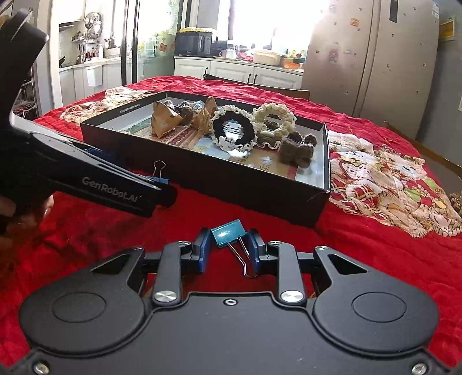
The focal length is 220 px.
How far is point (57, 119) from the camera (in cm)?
35.8
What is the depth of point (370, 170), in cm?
27.1
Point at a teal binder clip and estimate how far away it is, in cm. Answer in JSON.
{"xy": [228, 232], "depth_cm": 14.9}
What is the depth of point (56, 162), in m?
0.078
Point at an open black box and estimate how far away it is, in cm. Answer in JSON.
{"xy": [231, 184], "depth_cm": 19.2}
